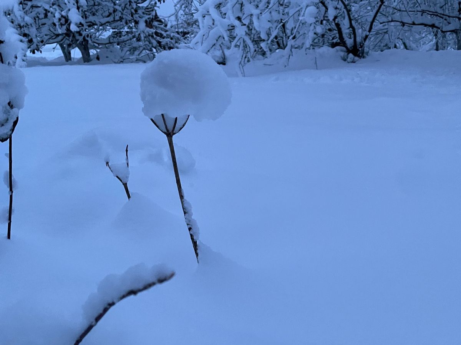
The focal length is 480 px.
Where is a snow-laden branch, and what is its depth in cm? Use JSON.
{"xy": [121, 172], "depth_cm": 88.9}
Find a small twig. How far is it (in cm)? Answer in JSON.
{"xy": [11, 186], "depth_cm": 79.9}
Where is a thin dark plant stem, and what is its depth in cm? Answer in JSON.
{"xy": [181, 193], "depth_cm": 72.2}
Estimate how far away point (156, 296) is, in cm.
68.8
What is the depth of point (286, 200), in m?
0.980
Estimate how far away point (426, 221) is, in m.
0.875
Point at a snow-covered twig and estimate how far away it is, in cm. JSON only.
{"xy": [183, 202], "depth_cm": 72.5}
